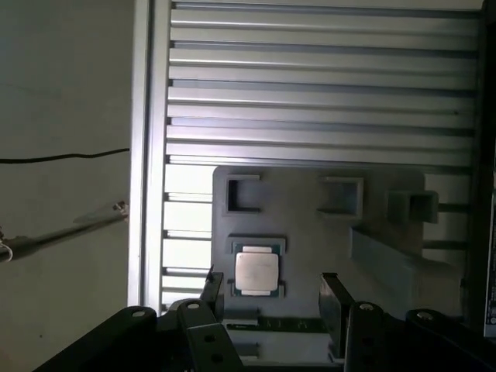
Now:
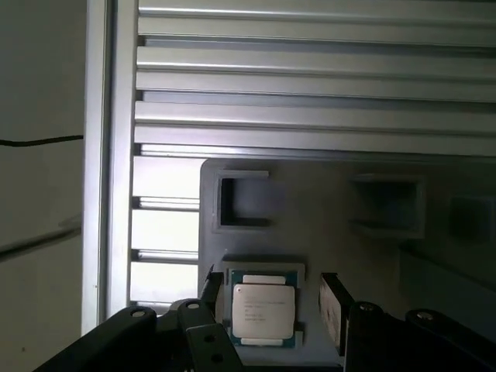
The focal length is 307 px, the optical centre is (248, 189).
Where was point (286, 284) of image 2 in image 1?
[272, 252]
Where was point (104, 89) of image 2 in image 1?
[144, 116]
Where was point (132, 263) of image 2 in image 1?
[164, 240]
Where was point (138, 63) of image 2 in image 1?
[169, 98]
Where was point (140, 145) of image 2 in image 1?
[170, 156]
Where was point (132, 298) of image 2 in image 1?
[163, 265]
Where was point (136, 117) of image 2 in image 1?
[167, 136]
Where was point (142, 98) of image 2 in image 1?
[171, 123]
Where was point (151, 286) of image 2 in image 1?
[177, 256]
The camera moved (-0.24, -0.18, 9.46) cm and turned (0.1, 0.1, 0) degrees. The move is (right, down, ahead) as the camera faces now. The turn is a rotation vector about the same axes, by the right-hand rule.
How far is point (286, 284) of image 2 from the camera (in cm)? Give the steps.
In image 1: (272, 252)
Lens distortion: small
Without the rotation = (272, 252) rotated by (-0.1, -0.1, 0) degrees = (271, 253)
Parallax in y = 253 - 284 = -31 px
Pixels from centre = 253 - 189 = 64 px
Depth = (focal length · move down - pixels from centre · move ahead) / parallax = (307 · (-0.18) - 64 · 9.46) / (-31) = (-55.26 - 605.44) / (-31) = -660.7 / (-31) = 21.3 cm
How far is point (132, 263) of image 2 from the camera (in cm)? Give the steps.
In image 1: (164, 240)
Lens distortion: small
Without the rotation = (164, 240) rotated by (-0.1, -0.1, 0) degrees = (163, 241)
Parallax in x = 163 - 132 = 31 px
Pixels from centre = 163 - 248 = -85 px
Depth = (focal length · move right - pixels from centre · move ahead) / parallax = (307 · (-0.24) - (-85) · 9.46) / 31 = (-73.68 - (-804.1)) / 31 = 730.42 / 31 = 23.6 cm
